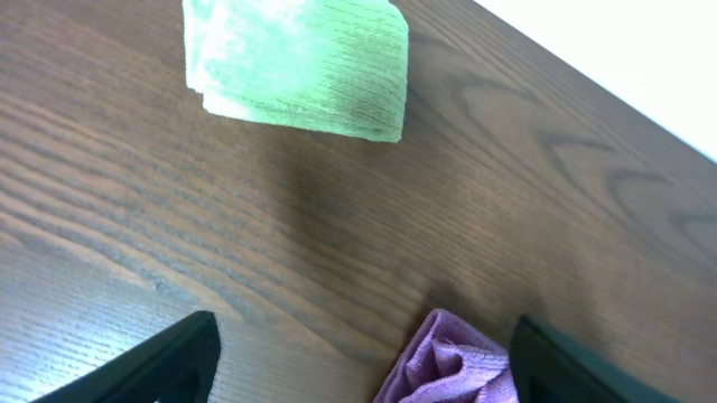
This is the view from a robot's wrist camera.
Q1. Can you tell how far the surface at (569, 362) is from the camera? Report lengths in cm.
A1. 6.8 centimeters

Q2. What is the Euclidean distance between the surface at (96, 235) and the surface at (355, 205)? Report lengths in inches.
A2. 6.8 inches

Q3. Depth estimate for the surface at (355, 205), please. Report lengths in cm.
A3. 28.5 centimeters

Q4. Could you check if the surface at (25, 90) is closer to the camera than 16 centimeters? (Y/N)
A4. N

